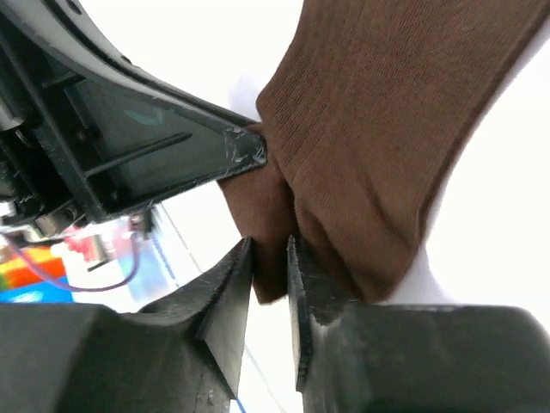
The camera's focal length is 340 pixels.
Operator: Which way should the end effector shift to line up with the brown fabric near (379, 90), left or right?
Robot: Right.
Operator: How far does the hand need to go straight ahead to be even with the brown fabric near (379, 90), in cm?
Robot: The brown fabric near (379, 90) is 1.6 centimeters ahead.
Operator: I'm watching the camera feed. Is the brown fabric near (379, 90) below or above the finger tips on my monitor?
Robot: In the shot, the brown fabric near (379, 90) is above the finger tips.
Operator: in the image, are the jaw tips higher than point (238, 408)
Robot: Yes.
